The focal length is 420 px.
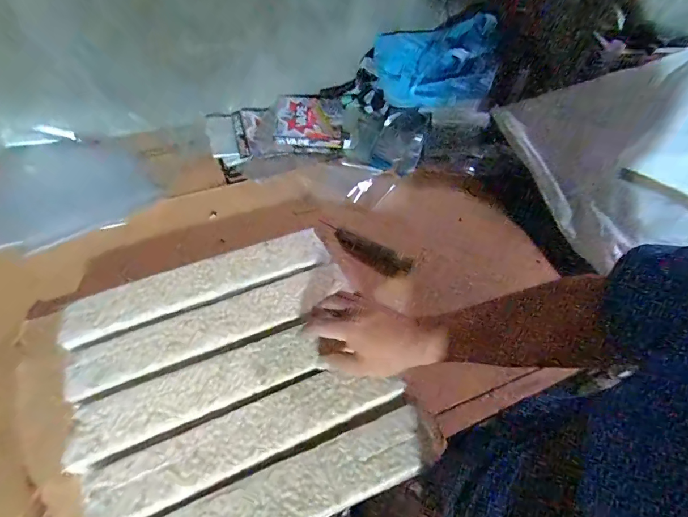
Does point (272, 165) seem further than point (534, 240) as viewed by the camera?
Yes

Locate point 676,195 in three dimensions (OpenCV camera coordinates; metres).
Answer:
(0.590, -0.112, 0.730)

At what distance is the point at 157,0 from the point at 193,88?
16.3 centimetres

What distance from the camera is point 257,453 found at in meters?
0.478

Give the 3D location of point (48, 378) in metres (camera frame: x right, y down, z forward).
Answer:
(-0.385, 0.155, 0.552)

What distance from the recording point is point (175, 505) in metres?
0.443

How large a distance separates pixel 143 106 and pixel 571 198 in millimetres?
818

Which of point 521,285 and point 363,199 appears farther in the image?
point 363,199

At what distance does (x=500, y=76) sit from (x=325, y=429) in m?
0.700

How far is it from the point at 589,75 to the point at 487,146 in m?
0.218

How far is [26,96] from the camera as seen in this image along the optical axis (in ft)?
2.324

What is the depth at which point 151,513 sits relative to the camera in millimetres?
437

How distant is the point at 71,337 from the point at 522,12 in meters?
0.898

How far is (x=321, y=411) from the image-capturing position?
0.504m

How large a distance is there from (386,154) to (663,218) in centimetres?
49.9

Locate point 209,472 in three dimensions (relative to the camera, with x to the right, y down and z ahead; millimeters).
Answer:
(-145, 231, 463)

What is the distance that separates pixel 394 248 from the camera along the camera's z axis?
0.738m

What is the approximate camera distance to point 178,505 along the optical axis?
1.454 ft

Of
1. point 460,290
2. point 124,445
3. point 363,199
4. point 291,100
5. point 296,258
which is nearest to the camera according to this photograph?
point 124,445

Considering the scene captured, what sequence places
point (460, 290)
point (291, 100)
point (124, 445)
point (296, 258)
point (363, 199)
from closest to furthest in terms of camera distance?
point (124, 445) < point (296, 258) < point (460, 290) < point (363, 199) < point (291, 100)

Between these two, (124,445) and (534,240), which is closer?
(124,445)

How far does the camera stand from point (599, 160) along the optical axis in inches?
29.49

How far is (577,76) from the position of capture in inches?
29.58
